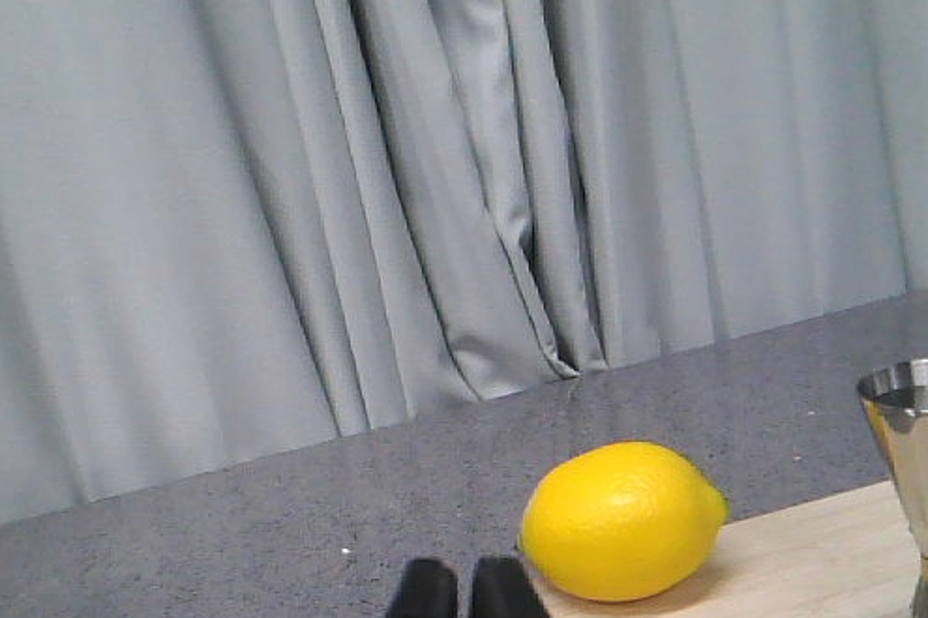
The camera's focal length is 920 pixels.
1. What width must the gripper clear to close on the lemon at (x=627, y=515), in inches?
3.0 in.
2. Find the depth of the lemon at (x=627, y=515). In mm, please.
376 mm.
